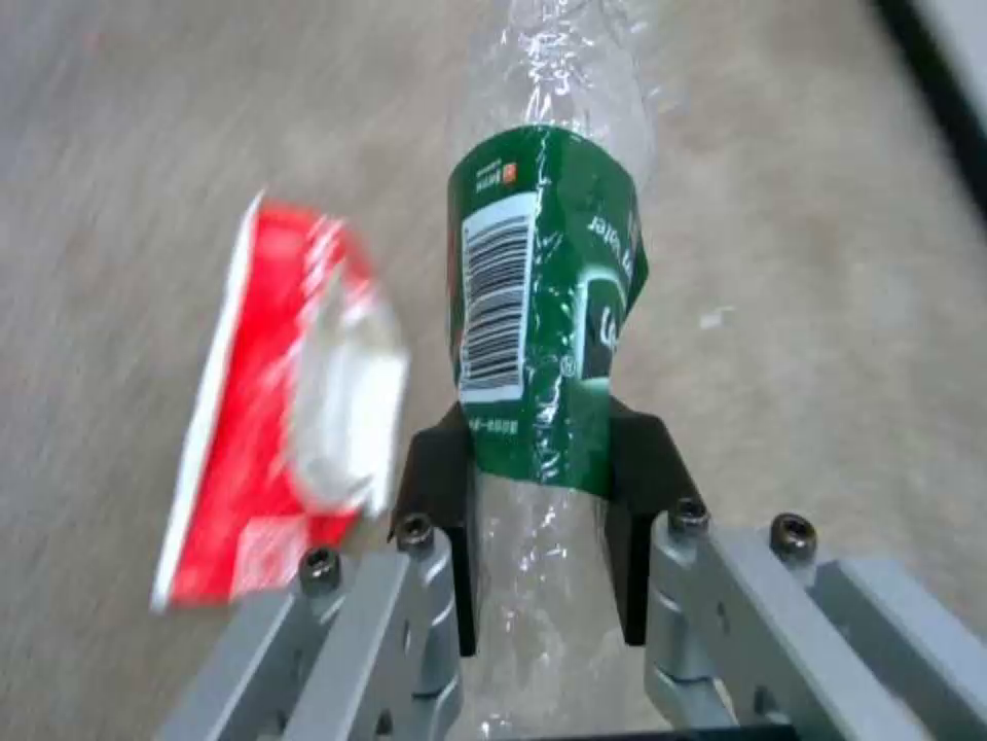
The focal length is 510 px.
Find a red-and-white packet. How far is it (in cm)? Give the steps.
Location: (327, 356)
Opposite edges: (196, 399), (393, 442)
Size in the image = √((393 − 196)² + (442 − 399)²) = 202 px
Actual size ≈ 10.0 cm
Distance = focal length × actual size / size in the image = 510 × 10.0 / 202 = 25.2 cm
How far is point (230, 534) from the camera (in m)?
0.242
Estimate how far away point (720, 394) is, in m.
0.386
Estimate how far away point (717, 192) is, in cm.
45.5
